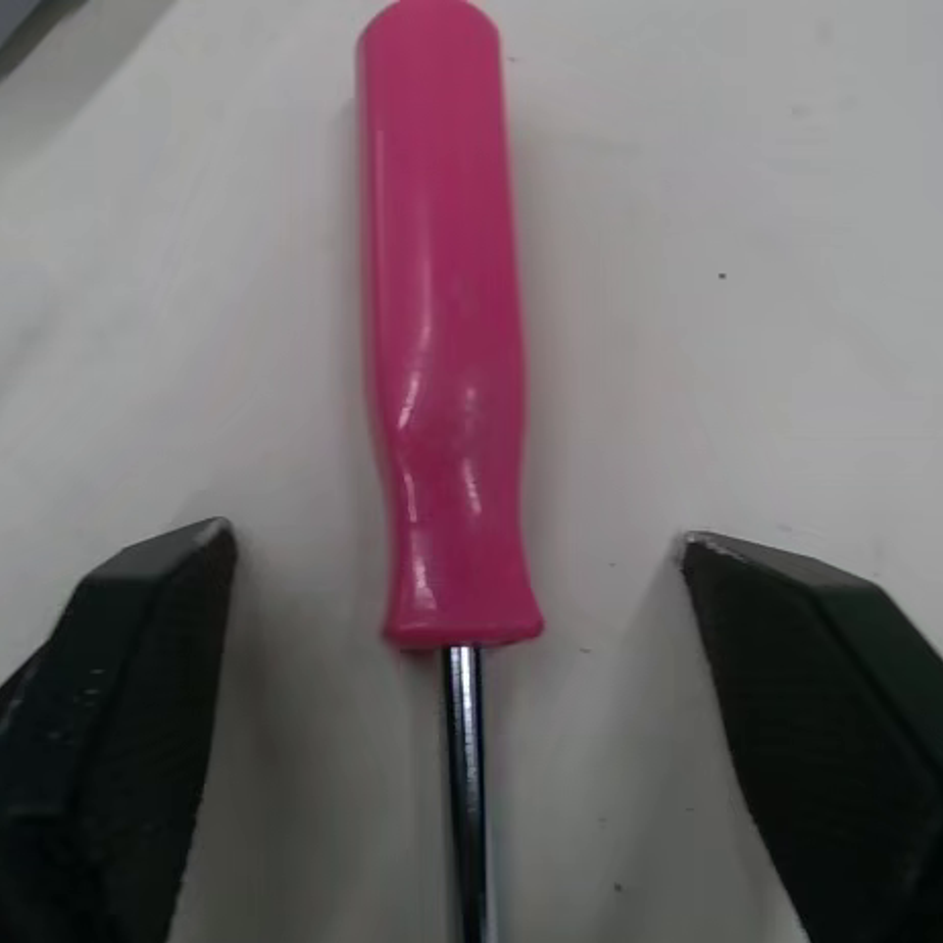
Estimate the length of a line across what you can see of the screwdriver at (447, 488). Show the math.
Physical size ≈ 1.6 cm
Endpoints: (386, 493), (519, 484)
Size in the image = √((519 − 386)² + (493 − 484)²) = 133 px
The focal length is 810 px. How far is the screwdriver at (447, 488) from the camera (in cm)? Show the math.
Distance from the camera = focal length × physical size ÷ size in the image = 810 × 1.6 ÷ 133 = 9.7 cm
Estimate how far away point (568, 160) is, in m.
0.123
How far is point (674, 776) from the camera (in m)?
0.096
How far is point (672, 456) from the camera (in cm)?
10.9
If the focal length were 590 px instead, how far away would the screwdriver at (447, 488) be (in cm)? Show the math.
Distance from the camera = focal length × physical size ÷ size in the image = 590 × 1.6 ÷ 133 = 7.1 cm
